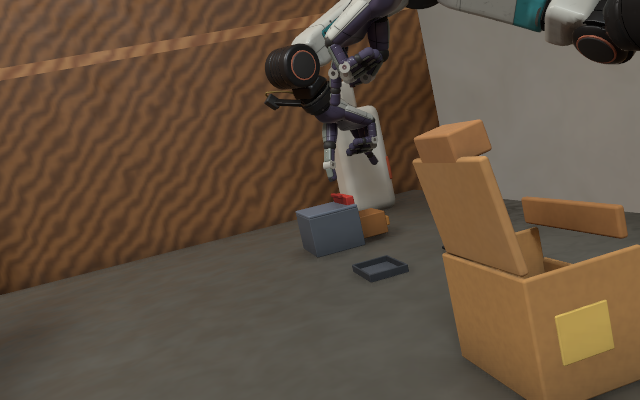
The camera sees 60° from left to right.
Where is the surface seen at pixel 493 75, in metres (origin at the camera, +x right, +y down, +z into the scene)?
(0.716, -0.513, 2.278)

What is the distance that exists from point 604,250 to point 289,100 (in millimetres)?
576

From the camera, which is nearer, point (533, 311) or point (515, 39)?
point (533, 311)

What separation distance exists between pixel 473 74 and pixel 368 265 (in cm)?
174.2

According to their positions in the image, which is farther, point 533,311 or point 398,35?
point 398,35

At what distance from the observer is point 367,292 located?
617 mm

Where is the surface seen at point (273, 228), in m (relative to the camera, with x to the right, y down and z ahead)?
(-0.105, 0.064, 1.246)

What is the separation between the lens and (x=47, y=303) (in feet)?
3.15

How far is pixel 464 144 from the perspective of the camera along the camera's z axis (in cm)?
32.3

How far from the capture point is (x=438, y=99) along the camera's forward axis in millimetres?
2225

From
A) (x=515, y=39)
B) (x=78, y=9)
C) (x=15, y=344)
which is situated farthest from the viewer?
(x=515, y=39)

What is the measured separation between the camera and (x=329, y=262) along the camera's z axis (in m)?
0.80

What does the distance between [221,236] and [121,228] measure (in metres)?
0.22

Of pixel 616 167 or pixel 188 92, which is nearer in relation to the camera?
pixel 188 92

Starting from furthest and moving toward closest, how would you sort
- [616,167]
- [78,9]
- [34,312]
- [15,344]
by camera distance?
[616,167], [78,9], [34,312], [15,344]

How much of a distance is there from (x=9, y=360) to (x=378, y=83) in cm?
96.9

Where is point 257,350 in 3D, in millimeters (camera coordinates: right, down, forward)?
(-58, 140, 514)

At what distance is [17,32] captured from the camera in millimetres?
1139

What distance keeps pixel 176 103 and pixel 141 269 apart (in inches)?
14.82

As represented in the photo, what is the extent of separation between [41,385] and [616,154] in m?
2.51

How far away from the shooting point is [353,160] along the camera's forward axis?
112.8 cm

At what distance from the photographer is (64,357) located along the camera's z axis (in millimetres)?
625

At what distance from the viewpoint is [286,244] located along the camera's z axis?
101.5 cm
